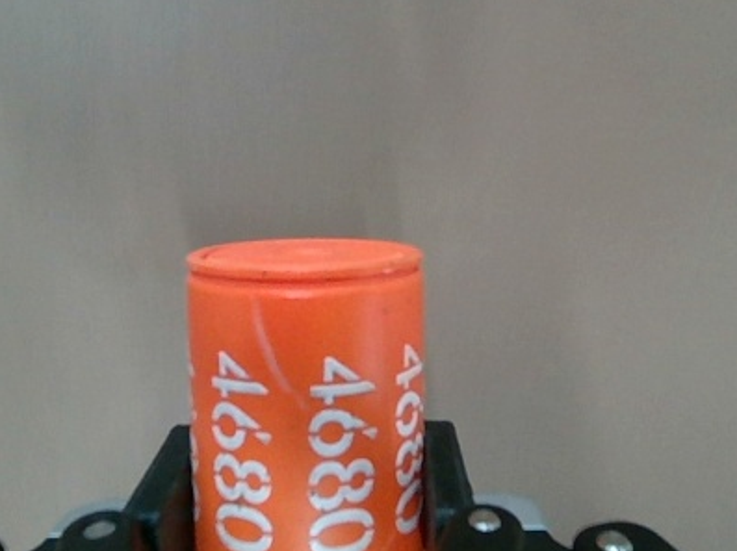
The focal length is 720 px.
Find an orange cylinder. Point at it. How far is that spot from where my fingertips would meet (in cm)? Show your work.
Where the fingertips would meet: at (313, 461), depth ~ 16.4 cm
Orange cylinder: at (305, 329), depth ~ 11.7 cm
Forward = object depth - fingertip depth = 11.7 - 16.4 = -4.7 cm
Right of the fingertips ~ 0.2 cm
Down from the fingertips ~ -4.0 cm
Total distance = sqrt(forward**2 + right**2 + down**2) = sqrt((-4.7)**2 + 0.2**2 + (-4.0)**2) = 6.2 cm
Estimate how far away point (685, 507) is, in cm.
23.6
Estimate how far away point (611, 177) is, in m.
0.225
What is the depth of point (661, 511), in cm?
23.4
